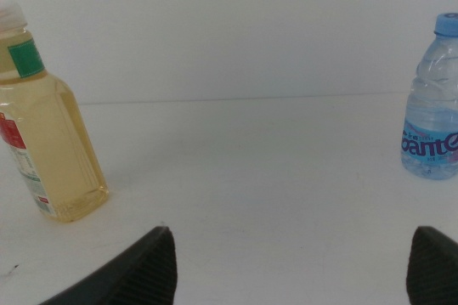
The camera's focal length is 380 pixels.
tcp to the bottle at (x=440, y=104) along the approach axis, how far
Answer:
roughly 261 mm
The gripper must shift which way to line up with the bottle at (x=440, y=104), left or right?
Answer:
right
